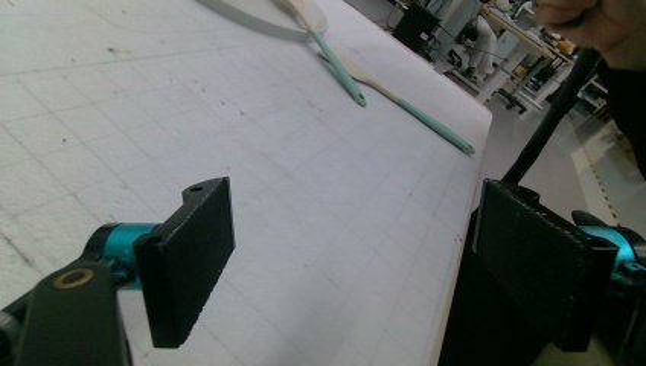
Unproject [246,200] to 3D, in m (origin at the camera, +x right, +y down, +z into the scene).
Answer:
(-0.042, 0.009, 0.180)

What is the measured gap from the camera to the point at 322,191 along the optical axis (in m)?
0.215

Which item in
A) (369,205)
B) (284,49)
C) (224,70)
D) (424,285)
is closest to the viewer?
(424,285)

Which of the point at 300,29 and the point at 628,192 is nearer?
the point at 300,29

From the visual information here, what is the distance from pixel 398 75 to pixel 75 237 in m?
0.428

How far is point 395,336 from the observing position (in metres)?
0.166

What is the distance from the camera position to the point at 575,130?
13.987 feet

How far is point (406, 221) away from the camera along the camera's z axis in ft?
0.775

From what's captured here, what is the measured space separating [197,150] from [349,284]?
11.3 centimetres

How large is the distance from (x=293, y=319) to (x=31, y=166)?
128 millimetres

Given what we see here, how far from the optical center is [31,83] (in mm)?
165

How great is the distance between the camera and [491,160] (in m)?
2.112

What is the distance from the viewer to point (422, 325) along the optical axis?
0.179m

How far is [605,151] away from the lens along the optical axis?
13.893 ft

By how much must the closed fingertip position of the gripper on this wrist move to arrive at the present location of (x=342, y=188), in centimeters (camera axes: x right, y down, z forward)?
(0.3, -0.4, 11.4)

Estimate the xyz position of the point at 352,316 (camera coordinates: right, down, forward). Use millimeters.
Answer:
(14, 65, 162)

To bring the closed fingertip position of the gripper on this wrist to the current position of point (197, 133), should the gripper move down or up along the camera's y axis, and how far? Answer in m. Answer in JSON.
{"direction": "up", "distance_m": 0.037}

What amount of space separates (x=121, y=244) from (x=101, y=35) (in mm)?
207

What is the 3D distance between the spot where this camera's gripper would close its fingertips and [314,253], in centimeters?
7.2

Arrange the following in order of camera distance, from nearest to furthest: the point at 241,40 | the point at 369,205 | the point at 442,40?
the point at 369,205, the point at 241,40, the point at 442,40

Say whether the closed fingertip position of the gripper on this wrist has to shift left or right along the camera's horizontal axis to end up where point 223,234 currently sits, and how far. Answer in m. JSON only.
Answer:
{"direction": "left", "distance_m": 0.038}

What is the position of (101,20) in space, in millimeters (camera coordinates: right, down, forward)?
(-153, -112, 227)

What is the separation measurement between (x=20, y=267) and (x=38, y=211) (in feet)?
0.079

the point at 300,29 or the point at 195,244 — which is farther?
the point at 300,29

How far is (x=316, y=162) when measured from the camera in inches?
9.17

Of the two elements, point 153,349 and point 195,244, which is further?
point 153,349

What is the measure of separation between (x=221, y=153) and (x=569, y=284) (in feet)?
0.569
